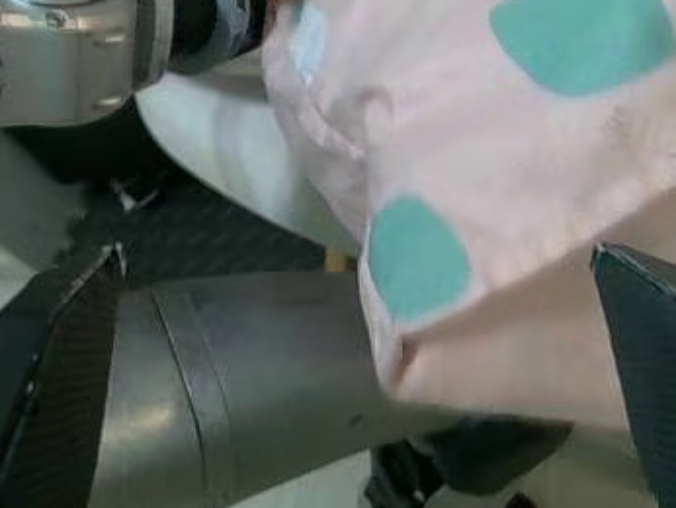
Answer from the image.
[request] How long would a straight line from the spot at x=143, y=505 to the spot at x=424, y=188 be? I need it in cm. Tell me briefly.
[reply] The distance is about 19.9 centimetres.
[request] Am I right that the spot at x=45, y=26 is closer to the camera than the spot at x=143, y=505, or not? Yes or no?
[reply] Yes
[request] Tell me whether the spot at x=592, y=223 is closer to the camera than the spot at x=290, y=446. Yes or no?
[reply] Yes
[request] How far would I have to move to get from the spot at x=45, y=26 to the spot at x=528, y=139 in a straight line? I need it in cm. Tell me briefly.
[reply] Around 15.2 centimetres, point to point.
[request] Which has the lower depth value, the spot at x=276, y=202 or the spot at x=528, y=139? Tell me briefly.
[reply] The closer one is the spot at x=528, y=139.
[request] The spot at x=424, y=188 is how far from the camera? I need it in cm. Tell me briefly.
[reply] Its depth is about 18.4 centimetres.
[request] how far is the spot at x=592, y=223 from the spot at x=276, y=202 in real life
I need it in cm. Tell me briefly.
[reply] I'd say 41.8 centimetres.
